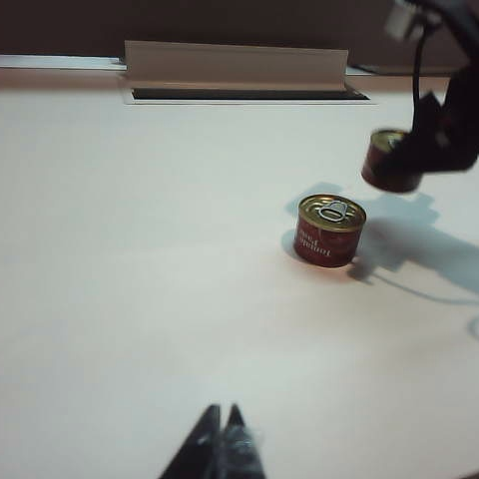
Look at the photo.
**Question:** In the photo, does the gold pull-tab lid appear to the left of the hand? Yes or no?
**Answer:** no

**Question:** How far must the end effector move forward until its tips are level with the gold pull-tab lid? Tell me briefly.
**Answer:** Approx. 24.1 centimetres.

